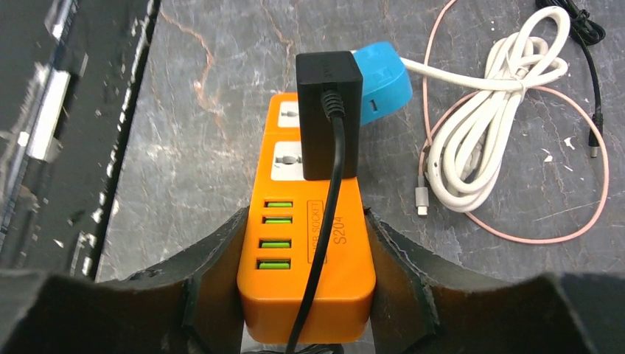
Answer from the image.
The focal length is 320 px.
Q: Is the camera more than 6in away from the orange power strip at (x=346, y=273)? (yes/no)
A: No
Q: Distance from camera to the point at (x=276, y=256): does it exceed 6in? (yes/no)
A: No
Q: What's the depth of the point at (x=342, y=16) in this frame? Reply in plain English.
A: About 10.8in from the camera.
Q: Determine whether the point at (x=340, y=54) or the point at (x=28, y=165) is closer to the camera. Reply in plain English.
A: The point at (x=340, y=54), it seems.
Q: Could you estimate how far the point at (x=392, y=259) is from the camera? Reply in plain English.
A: 3.6in, roughly.
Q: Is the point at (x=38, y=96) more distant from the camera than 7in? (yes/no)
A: Yes
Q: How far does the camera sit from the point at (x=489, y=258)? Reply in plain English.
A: Around 9.2in.
